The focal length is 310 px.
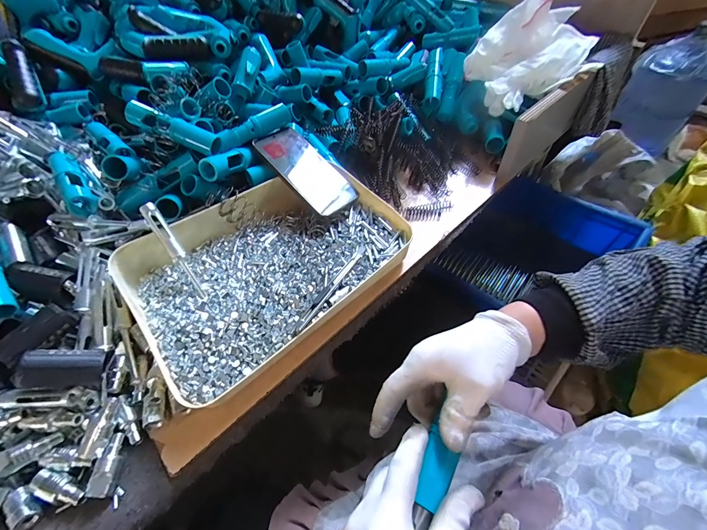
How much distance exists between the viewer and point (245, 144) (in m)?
0.461

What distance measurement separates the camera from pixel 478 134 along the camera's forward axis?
55.5cm

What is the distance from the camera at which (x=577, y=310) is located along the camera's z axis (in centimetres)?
28.1

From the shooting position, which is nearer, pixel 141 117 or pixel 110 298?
pixel 110 298

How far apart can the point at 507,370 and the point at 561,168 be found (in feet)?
2.403

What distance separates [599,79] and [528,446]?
1.972 ft

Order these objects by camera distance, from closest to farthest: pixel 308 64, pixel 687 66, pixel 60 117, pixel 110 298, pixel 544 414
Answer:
pixel 110 298 < pixel 544 414 < pixel 60 117 < pixel 308 64 < pixel 687 66

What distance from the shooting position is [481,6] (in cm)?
67.0

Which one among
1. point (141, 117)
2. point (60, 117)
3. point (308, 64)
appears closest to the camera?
point (141, 117)

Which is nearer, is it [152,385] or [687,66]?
[152,385]

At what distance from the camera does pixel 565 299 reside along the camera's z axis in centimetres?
28.9

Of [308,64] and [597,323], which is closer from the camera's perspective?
[597,323]

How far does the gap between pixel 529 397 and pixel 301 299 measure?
0.374 meters

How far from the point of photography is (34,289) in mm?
359

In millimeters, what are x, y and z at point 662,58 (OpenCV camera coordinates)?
(1195, -797, 1215)

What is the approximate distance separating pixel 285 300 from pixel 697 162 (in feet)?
2.607

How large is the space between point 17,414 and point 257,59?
21.69 inches

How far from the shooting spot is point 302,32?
65.4 cm

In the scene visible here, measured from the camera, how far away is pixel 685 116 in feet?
4.537

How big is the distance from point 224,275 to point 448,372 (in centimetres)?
28.9

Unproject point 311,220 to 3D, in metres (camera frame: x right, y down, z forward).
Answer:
(-0.062, -0.066, 0.469)

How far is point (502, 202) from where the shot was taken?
0.792 metres

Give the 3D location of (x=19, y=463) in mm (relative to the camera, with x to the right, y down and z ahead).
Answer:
(-303, 180, 285)
